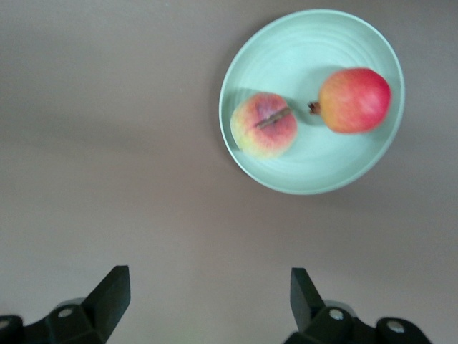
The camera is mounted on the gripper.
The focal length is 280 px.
Operator: How far across, left or right, is the round red fruit located at (356, 99) from the jaws? Measure in mm. No need to be exact.
Robot: Right 144mm
Operator: The mint green plate located at (301, 51): nearer than 150mm to the end effector's fingertips? True or false?
Robot: False
Operator: If the end effector travels 200mm straight along where it's pointed, does it stop short of the round red fruit located at (356, 99)? True or false?
Robot: False
Operator: Gripper-frame vertical error to the round red fruit located at (356, 99)? Measure in mm. No need to be exact.
Robot: Up 121mm
